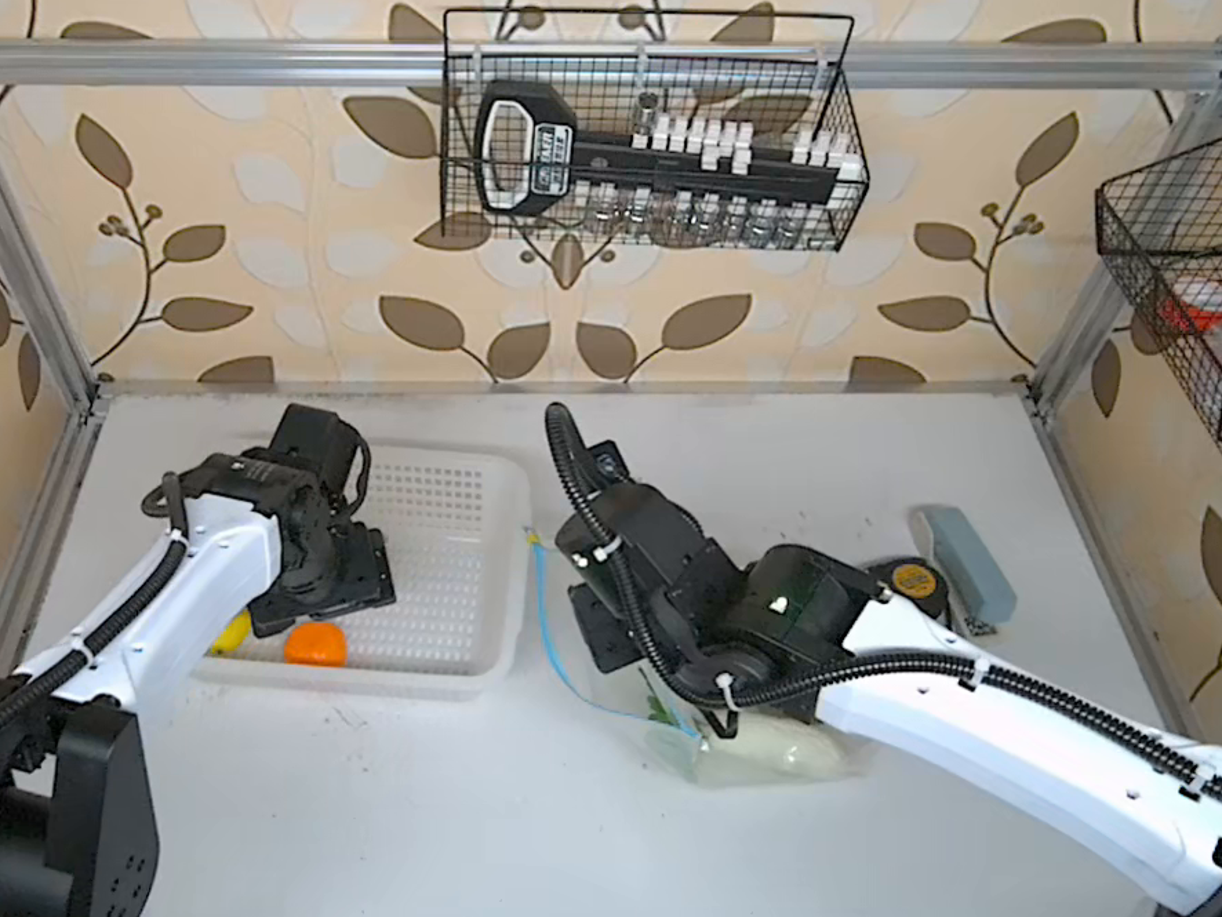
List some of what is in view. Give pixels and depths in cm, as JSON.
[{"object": "grey blue box", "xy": [978, 577], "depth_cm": 98.9}]
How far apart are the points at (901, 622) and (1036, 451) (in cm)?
79.6
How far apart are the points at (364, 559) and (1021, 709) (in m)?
0.496
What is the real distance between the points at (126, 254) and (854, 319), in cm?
83.5
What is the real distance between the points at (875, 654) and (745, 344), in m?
0.768
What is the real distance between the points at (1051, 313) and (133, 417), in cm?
109.0
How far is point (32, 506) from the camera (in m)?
1.178
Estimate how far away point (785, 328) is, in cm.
120.0
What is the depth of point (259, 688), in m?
0.989
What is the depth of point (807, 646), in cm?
50.2
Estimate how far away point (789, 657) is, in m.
0.505
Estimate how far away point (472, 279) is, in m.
1.141
